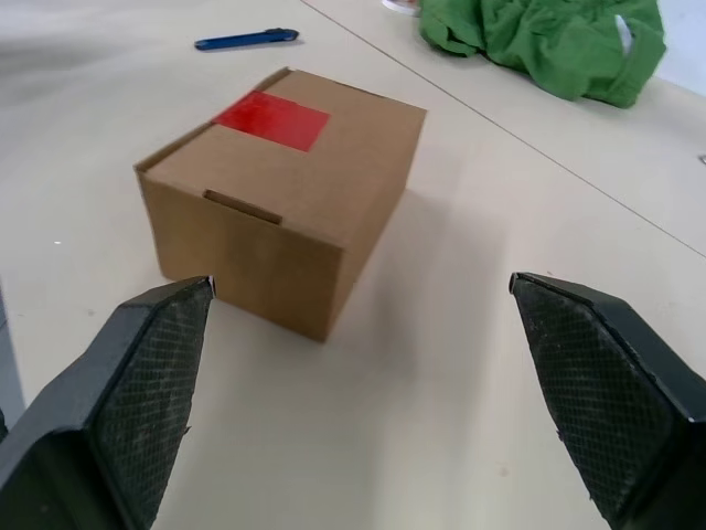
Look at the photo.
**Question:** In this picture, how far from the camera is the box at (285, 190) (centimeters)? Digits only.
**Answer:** 17.4

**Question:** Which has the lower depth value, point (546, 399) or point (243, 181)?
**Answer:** point (546, 399)

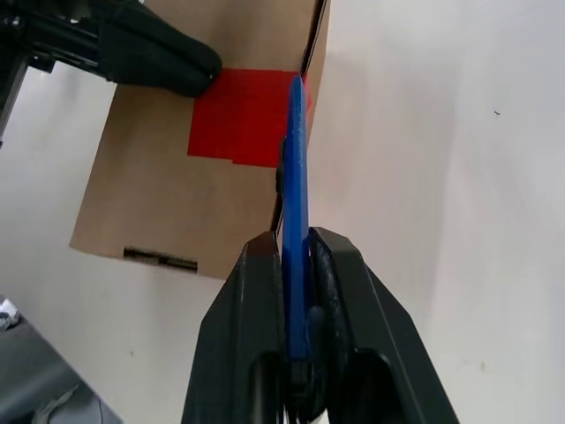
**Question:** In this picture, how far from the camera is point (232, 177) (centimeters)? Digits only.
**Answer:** 14.6

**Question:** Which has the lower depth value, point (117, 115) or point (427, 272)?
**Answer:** point (117, 115)

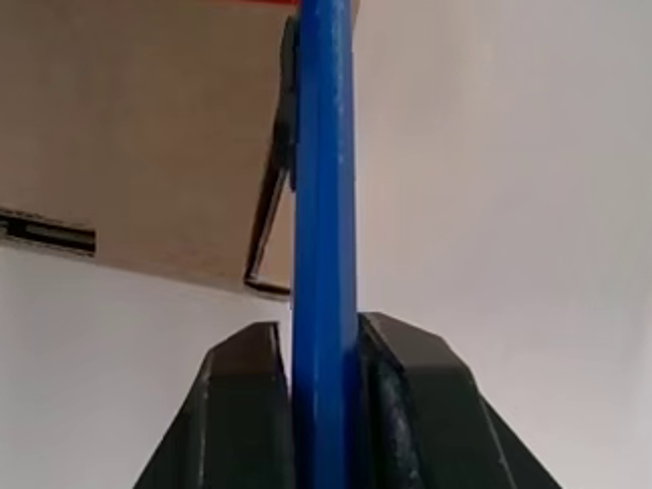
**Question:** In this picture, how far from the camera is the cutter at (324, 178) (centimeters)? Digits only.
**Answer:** 8.7

